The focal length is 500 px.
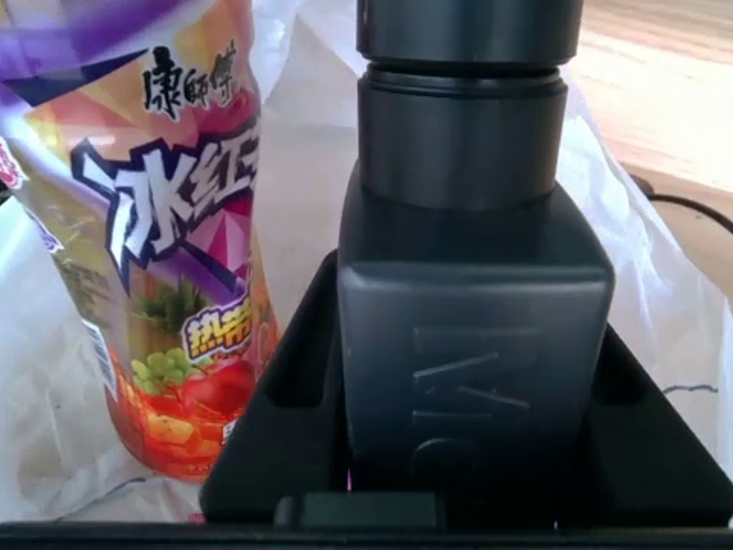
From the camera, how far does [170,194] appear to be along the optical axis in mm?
110

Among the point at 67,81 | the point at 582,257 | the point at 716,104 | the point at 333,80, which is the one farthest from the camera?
the point at 716,104

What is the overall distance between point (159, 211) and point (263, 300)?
0.055 m

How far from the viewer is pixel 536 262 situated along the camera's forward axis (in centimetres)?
5.9

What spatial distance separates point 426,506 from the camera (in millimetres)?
60

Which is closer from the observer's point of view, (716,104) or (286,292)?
(286,292)

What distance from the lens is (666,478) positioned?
0.211 ft

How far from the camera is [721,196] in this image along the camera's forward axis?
12.79 inches

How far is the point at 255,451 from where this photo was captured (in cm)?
7.2

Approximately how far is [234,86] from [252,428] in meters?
0.071

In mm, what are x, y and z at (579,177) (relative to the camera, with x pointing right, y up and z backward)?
(73, 33, -167)

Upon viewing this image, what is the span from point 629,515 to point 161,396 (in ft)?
0.412

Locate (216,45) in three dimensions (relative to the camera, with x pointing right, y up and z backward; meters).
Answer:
(-0.029, 0.044, -0.099)

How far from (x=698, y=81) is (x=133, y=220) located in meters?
0.344

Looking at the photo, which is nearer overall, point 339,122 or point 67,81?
point 67,81

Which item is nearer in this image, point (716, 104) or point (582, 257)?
point (582, 257)

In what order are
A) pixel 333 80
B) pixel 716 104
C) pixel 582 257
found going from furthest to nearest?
pixel 716 104
pixel 333 80
pixel 582 257

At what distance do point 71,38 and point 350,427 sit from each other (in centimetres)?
7.7

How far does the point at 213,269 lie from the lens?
0.129 m

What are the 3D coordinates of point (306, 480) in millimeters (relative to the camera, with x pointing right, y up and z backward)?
(-8, -28, -68)

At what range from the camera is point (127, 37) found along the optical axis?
8.8cm

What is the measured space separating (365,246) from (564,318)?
0.026 metres

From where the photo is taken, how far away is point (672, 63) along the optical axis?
30.6cm
